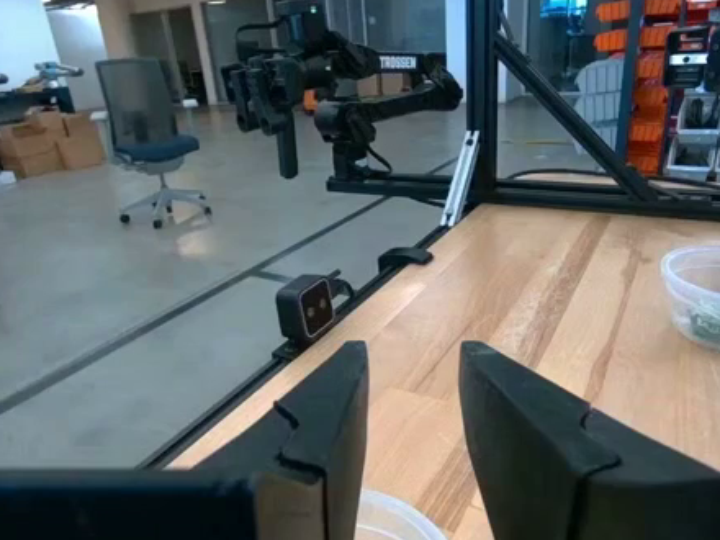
(1) is pixel (344,377) nearer to camera compared to pixel (18,36)
Write 1 for yes and 0 for no.
Solution: 1
(2) Work out how far pixel (285,262) is from the camera's viewpoint. Roughly is fine. Tell me briefly.
Solution: Roughly 2.9 meters.
(3) Please determine whether pixel (704,82) is closer to the camera than pixel (2,285). Write 1 for yes and 0 for no.
Solution: 1
(4) Is pixel (429,333) nearer to the point the photo was taken from than pixel (187,40)? Write 1 for yes and 0 for no.
Solution: 1
